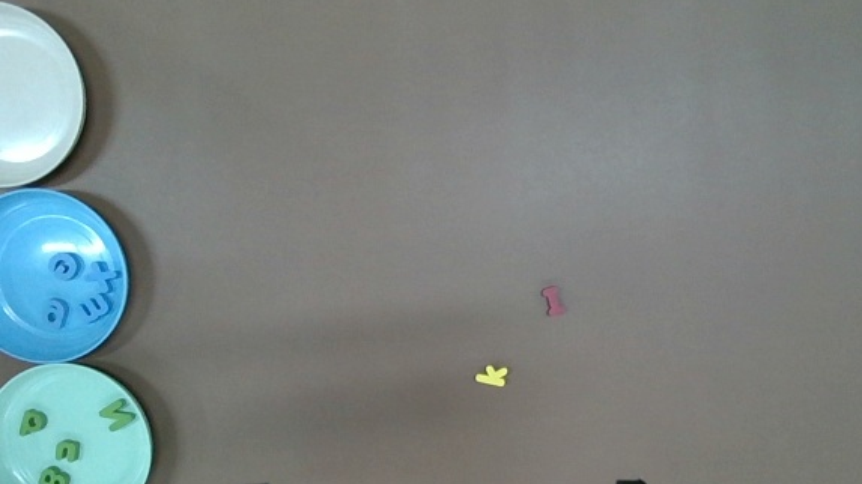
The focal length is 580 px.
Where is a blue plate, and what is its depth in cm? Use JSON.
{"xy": [65, 283], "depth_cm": 66.0}
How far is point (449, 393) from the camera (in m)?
0.666
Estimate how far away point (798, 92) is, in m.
0.620
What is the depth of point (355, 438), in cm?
67.6
